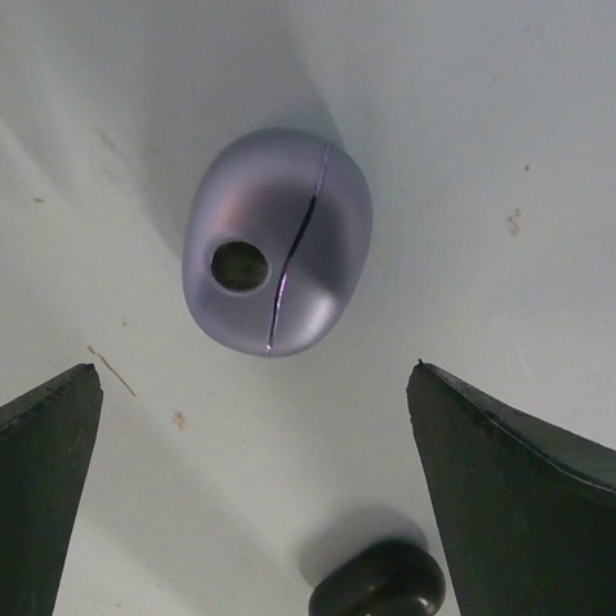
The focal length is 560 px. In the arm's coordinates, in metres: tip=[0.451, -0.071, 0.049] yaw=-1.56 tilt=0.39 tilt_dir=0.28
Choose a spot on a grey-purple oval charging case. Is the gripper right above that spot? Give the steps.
Grey-purple oval charging case: pixel (280, 226)
Where the gripper would land: (257, 359)
Error right in the picture ~ 0.005 m
Error up in the picture ~ 0.041 m
Picture right, in the arm's axes = (cos(yaw), sin(yaw)) = (cos(-1.56), sin(-1.56)) = (0.011, -1.000)
Picture up, in the arm's axes = (-sin(yaw), cos(yaw)) = (1.000, 0.011)
Move = error right * picture right + error up * picture up = 0.005 * (0.011, -1.000) + 0.041 * (1.000, 0.011) = (0.041, -0.005) m
Goal = tip + move = (0.451, -0.071) + (0.041, -0.005) = (0.492, -0.076) m
Length of the move = sqrt(0.041**2 + (-0.005)**2) = 0.041 m
Lined up (within 0.02 m)? 0.041 >= 0.02, so no
